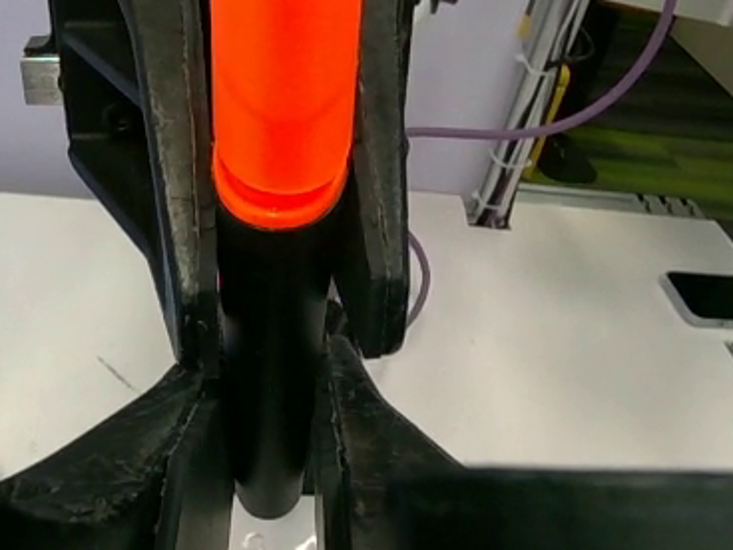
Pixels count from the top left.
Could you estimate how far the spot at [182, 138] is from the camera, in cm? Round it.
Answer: 10 centimetres
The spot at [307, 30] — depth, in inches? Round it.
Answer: 3 inches
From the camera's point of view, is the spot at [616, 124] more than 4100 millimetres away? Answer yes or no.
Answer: no
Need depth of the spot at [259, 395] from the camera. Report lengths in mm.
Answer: 120 millimetres
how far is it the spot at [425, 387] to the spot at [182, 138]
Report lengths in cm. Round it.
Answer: 59 centimetres
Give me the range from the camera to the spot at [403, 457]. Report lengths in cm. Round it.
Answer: 9 centimetres
